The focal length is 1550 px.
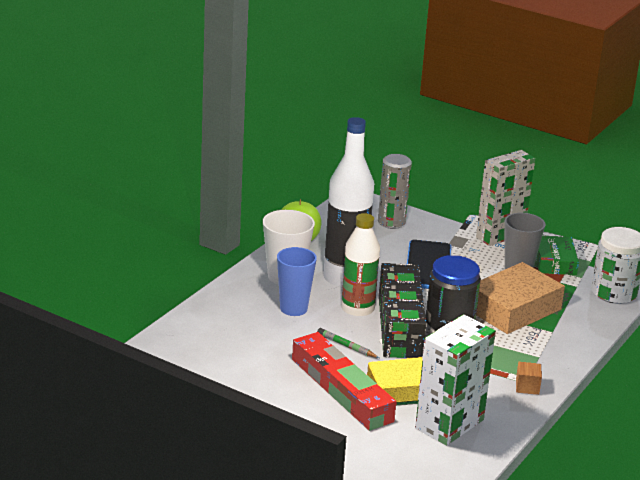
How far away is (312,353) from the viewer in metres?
2.444

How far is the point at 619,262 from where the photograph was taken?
2660 millimetres

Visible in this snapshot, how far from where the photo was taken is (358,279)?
258.9cm

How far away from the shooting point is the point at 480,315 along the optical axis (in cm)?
263.6

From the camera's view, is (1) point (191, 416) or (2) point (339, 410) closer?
(1) point (191, 416)

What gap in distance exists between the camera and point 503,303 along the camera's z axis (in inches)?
102.00

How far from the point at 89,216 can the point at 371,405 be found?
6.785 ft

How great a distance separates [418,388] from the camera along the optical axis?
239.5 cm

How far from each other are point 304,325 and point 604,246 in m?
0.539

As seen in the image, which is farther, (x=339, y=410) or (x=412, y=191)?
(x=412, y=191)

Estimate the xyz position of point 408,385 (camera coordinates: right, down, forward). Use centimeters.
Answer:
(13.6, 22.4, 238.9)

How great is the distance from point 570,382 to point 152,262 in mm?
1785

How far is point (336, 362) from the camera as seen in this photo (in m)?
2.425

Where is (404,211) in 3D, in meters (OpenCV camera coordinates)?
(0.157, -0.053, 2.884)

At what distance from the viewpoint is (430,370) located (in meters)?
2.288

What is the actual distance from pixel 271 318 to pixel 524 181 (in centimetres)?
56.4

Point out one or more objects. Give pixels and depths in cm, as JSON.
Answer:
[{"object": "jar", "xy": [617, 266], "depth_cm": 266.5}]

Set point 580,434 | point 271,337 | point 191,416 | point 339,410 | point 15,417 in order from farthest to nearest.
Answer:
point 580,434 > point 271,337 > point 339,410 > point 15,417 > point 191,416
